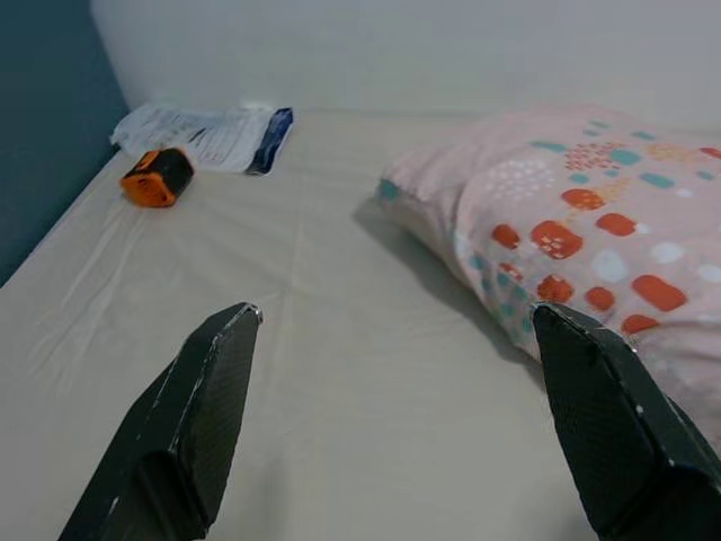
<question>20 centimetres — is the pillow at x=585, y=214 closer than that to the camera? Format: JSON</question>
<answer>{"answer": false}</answer>
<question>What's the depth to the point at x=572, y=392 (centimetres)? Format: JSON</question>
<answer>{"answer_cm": 9.0}</answer>
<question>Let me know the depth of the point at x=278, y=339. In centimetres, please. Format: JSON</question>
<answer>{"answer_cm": 49.7}</answer>
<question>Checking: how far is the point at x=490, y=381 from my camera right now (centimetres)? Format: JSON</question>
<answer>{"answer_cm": 43.7}</answer>
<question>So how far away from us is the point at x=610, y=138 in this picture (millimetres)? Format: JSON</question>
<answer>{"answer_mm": 481}</answer>
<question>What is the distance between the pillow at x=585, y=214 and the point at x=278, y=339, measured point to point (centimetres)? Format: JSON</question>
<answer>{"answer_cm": 32.7}</answer>
